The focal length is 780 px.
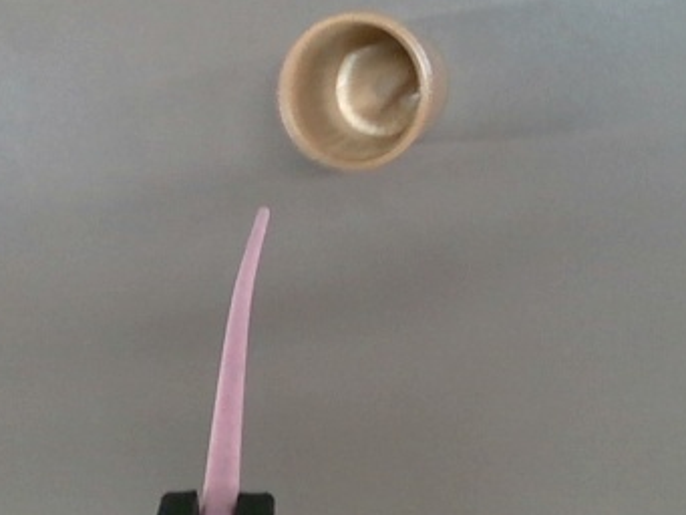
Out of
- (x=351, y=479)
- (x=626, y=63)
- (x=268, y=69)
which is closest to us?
(x=626, y=63)

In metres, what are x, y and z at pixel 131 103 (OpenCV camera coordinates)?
(-0.159, -0.116, 0.571)

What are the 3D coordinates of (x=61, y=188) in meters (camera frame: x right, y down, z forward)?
(-0.224, -0.055, 0.600)

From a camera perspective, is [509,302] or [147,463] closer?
[509,302]

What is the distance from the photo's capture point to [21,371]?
0.651 m

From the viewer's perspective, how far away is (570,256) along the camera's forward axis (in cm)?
53.6

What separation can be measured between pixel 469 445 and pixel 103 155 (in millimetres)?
351

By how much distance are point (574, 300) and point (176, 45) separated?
33.1 centimetres

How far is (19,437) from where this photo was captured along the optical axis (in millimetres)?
669

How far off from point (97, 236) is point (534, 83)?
34.3cm

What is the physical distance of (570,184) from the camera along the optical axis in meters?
0.524

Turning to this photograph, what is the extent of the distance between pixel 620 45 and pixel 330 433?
34.0cm

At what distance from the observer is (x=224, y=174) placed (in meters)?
0.570

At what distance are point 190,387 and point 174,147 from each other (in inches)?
7.57

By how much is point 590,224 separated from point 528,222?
1.54 inches

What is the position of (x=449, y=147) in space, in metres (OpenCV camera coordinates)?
(0.071, -0.074, 0.534)

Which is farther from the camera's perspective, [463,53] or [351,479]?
[351,479]

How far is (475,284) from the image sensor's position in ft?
1.815

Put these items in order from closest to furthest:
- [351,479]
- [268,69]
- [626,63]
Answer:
1. [626,63]
2. [268,69]
3. [351,479]

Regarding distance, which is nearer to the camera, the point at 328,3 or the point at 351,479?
the point at 328,3

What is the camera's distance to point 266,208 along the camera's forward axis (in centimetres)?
56.9

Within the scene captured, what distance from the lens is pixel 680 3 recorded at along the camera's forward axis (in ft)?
1.594

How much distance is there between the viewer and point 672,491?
1.842ft
